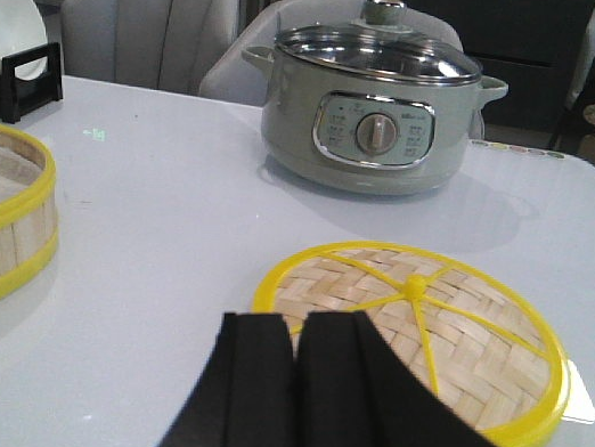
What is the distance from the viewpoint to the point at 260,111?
2.832 feet

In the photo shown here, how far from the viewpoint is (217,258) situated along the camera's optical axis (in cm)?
47.7

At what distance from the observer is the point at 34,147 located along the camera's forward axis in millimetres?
476

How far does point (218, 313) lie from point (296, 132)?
0.815 feet

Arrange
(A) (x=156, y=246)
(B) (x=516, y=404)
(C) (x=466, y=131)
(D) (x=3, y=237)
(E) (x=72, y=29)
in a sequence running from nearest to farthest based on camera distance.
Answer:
(B) (x=516, y=404) < (D) (x=3, y=237) < (A) (x=156, y=246) < (C) (x=466, y=131) < (E) (x=72, y=29)

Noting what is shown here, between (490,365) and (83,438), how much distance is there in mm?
241

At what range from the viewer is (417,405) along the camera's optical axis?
85 millimetres

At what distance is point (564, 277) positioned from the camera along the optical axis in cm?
52.8

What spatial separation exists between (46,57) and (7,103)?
10.1 centimetres

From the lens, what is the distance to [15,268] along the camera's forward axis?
39.7 cm

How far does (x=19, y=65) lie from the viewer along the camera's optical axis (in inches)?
26.31

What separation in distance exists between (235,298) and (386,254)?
5.15 inches

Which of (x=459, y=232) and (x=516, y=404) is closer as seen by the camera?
(x=516, y=404)

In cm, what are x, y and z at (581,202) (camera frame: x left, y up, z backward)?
(-35.1, 2.6, -70.3)

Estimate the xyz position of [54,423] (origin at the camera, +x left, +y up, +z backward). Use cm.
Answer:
(13.2, -10.8, -31.0)

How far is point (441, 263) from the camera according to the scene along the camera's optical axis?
1.533 feet

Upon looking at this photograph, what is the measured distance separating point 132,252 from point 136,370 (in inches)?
5.40

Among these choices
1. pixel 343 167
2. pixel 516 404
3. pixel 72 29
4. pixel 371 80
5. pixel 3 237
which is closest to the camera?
pixel 516 404

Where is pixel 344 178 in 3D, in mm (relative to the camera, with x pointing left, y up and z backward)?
(-49, 47, -585)

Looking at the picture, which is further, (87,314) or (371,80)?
(371,80)

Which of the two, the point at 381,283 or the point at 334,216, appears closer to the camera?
the point at 381,283

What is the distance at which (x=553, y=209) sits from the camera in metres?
0.668

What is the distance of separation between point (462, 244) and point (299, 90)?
22.6 centimetres
